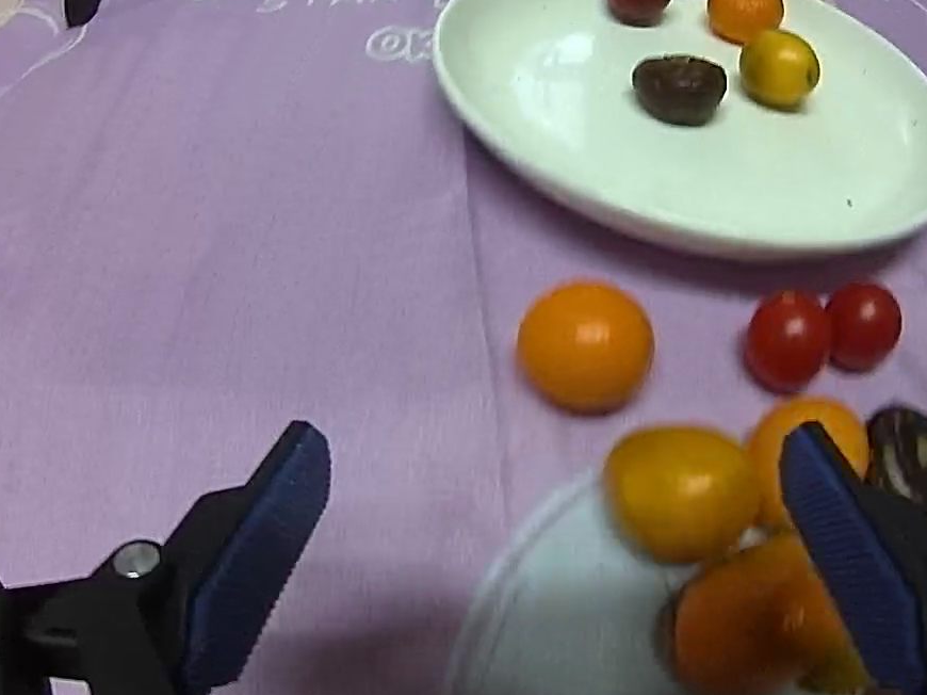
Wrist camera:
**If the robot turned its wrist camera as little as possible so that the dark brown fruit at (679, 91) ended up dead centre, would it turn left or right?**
right

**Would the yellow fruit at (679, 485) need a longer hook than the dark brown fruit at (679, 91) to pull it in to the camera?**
no

